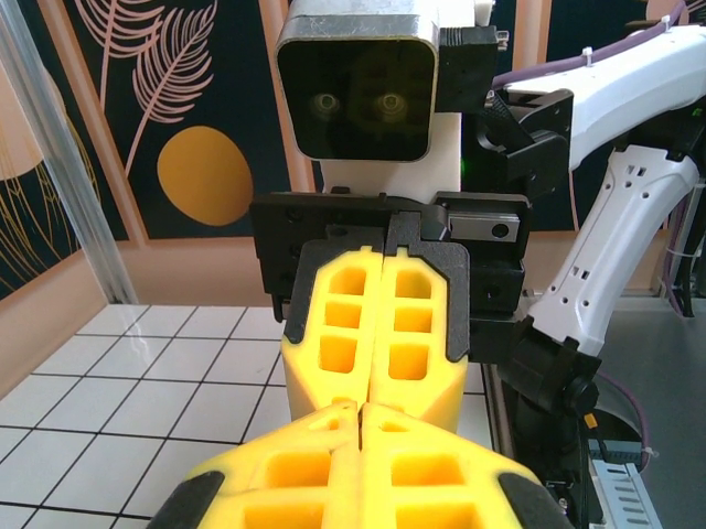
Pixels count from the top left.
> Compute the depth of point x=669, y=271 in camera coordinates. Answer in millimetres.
672 mm
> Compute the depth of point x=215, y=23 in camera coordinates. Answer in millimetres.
641 mm
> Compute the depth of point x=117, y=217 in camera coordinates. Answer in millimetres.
840 mm
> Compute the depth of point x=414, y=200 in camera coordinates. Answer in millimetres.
169 mm
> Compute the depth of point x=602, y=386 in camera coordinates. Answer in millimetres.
550 mm
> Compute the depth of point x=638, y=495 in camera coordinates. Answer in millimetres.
428 mm
